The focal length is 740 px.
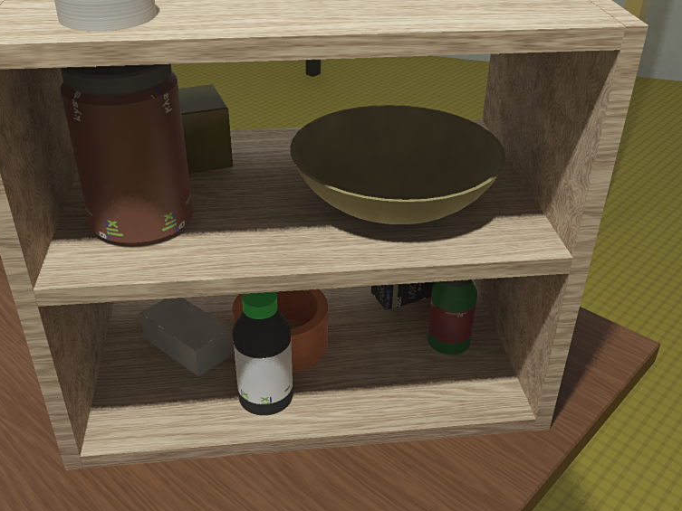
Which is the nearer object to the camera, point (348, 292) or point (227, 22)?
point (227, 22)

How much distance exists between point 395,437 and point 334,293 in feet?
0.696

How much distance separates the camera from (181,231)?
61.0 centimetres

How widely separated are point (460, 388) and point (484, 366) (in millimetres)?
41

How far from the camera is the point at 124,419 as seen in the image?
68.3 cm

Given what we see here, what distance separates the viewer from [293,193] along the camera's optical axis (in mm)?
664

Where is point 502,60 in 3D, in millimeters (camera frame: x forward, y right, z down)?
(724, 157, -190)

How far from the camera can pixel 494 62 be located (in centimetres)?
74.7

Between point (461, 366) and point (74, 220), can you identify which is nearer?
point (74, 220)

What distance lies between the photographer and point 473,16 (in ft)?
1.630

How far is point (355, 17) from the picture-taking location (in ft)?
1.616

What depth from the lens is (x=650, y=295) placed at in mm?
2375

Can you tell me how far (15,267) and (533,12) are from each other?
0.403 m

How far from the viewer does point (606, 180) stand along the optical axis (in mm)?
547

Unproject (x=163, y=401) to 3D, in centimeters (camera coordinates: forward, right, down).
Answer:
(70.2, -16.8, 13.8)

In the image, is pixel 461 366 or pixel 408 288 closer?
pixel 461 366

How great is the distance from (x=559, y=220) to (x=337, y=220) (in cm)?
18.2
